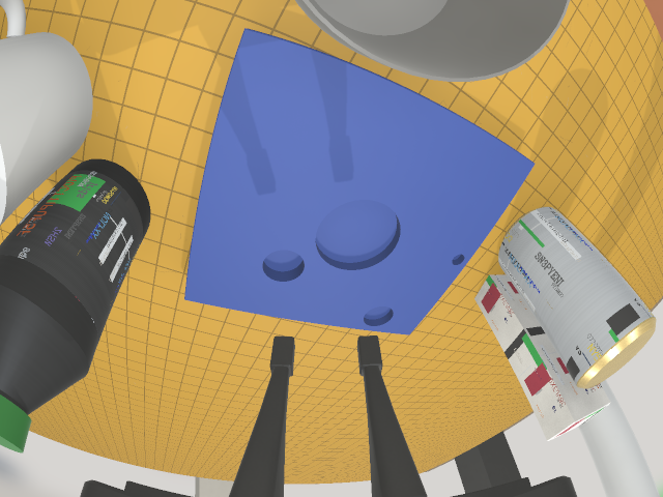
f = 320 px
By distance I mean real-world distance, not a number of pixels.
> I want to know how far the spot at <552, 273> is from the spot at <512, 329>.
6.0 centimetres
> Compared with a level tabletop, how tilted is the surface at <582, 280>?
90 deg
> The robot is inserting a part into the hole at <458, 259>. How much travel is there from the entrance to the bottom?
0.5 centimetres
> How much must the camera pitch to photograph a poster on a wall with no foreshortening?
51 deg
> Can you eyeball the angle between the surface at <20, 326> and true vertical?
33 deg
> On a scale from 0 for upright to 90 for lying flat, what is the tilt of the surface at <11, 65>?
0 deg
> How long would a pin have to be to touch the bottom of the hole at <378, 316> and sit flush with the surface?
0.6 centimetres
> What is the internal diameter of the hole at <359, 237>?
4.8 centimetres
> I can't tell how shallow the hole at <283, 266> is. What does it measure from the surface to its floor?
0.9 centimetres
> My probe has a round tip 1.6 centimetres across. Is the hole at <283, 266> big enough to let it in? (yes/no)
yes
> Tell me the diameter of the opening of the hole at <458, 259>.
0.9 centimetres
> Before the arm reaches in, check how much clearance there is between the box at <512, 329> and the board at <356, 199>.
4.9 centimetres
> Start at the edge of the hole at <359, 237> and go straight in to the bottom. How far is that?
0.7 centimetres
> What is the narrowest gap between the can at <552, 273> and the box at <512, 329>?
0.5 centimetres
